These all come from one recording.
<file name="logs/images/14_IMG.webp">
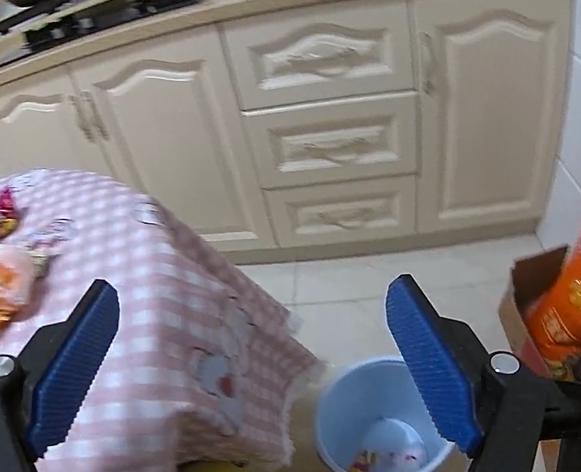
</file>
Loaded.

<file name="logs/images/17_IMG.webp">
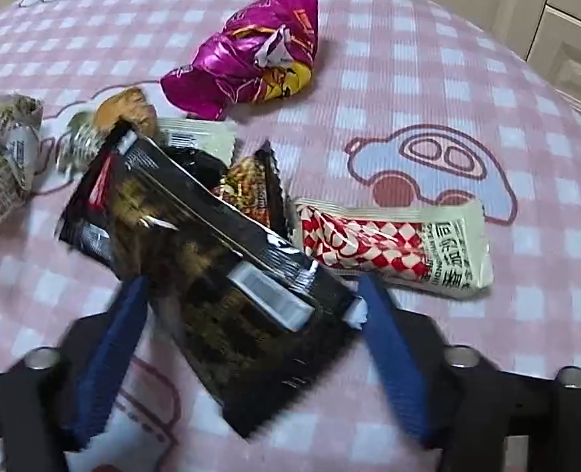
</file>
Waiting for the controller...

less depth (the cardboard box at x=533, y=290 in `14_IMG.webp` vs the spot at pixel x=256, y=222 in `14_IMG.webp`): The cardboard box at x=533, y=290 in `14_IMG.webp`
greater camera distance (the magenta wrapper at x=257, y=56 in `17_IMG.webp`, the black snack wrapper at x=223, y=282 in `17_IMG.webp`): The magenta wrapper
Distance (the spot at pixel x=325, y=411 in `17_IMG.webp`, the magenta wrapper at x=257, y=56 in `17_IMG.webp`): 13 centimetres
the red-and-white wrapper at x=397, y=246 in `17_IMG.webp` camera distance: 12 centimetres
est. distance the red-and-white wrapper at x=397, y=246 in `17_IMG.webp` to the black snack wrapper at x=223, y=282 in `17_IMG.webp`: 5 centimetres
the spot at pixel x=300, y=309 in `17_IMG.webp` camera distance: 11 centimetres
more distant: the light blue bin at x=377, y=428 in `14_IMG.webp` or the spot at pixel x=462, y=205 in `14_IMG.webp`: The spot at pixel x=462, y=205 in `14_IMG.webp`
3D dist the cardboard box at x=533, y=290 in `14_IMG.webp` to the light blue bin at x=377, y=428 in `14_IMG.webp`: 50 centimetres
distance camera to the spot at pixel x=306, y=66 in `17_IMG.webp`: 16 centimetres
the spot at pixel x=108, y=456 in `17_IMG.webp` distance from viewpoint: 11 centimetres
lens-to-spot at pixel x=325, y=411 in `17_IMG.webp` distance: 11 centimetres
